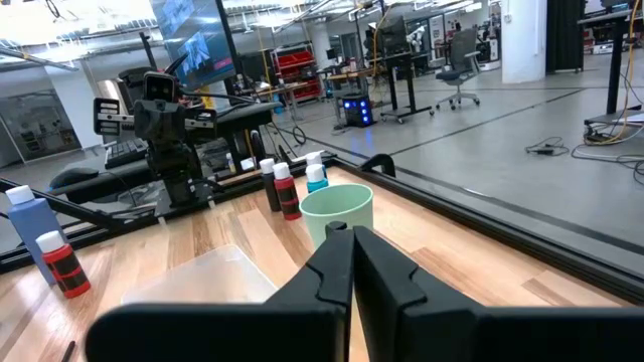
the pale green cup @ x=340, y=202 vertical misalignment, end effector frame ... 98 millimeters down
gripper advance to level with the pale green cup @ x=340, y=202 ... 249 millimeters
